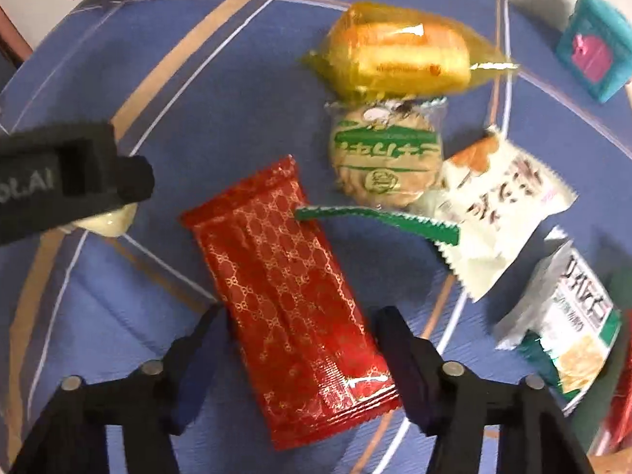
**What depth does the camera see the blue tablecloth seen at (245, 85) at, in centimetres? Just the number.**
17

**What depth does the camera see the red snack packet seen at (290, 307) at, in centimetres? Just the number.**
11

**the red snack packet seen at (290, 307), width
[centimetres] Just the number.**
5

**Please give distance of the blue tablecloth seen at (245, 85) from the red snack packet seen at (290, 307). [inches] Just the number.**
5

